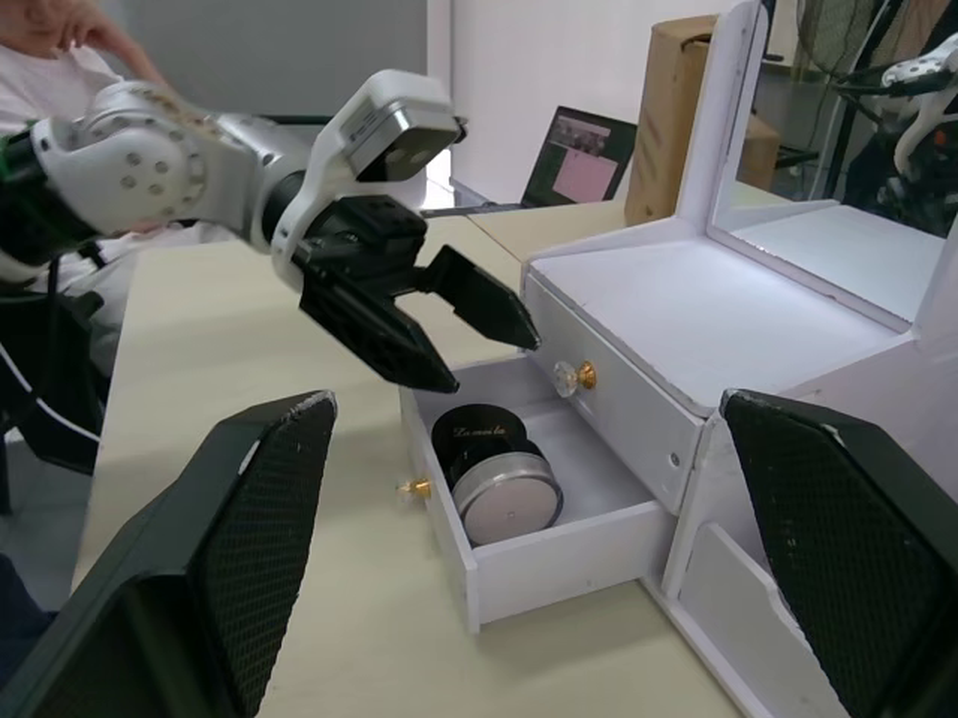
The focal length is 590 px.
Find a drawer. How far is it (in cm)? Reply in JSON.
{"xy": [609, 537], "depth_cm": 26.8}
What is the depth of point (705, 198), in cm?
37.5
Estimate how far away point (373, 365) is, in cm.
26.5
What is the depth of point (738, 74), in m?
0.330
